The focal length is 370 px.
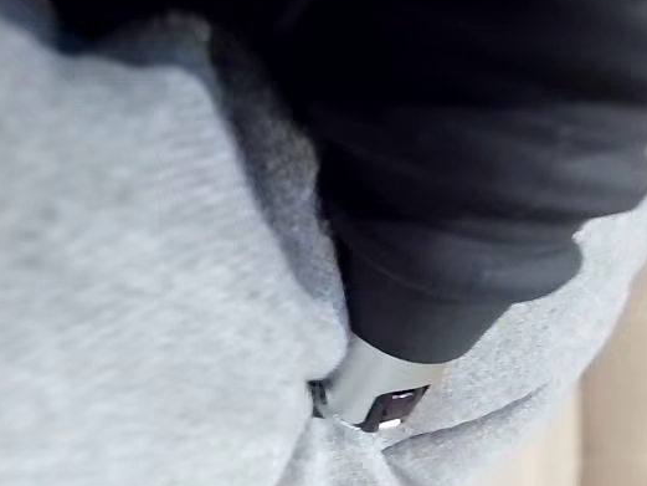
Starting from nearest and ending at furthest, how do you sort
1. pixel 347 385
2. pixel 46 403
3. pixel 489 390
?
pixel 46 403 < pixel 347 385 < pixel 489 390

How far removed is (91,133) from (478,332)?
0.238 ft

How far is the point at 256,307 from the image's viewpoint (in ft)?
0.20

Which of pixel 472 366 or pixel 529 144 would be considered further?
pixel 472 366

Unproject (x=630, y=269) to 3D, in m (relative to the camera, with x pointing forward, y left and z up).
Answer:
(0.109, -0.089, -0.008)

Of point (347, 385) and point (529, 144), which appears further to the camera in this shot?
point (347, 385)

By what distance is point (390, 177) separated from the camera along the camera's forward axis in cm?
6.1

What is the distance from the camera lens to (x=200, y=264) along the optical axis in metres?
0.06

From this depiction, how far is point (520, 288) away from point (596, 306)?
5.7cm

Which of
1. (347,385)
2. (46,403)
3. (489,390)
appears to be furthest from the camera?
(489,390)

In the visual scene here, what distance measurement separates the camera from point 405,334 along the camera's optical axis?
7.0 centimetres

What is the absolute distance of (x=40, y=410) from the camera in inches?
1.86

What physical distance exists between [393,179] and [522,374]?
0.264 feet

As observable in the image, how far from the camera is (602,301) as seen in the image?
0.348 ft

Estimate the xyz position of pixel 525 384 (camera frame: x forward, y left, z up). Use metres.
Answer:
(0.108, -0.059, -0.042)

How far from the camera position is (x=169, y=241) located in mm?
54

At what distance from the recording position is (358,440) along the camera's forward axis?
0.10m

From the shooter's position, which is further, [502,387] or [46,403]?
[502,387]

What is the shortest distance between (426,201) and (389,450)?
8.3cm

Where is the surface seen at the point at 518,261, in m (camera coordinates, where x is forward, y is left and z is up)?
(0.064, -0.033, -0.003)

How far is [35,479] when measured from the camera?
46 mm

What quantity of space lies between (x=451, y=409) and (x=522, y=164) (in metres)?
0.08

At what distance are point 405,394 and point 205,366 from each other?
5.1 cm
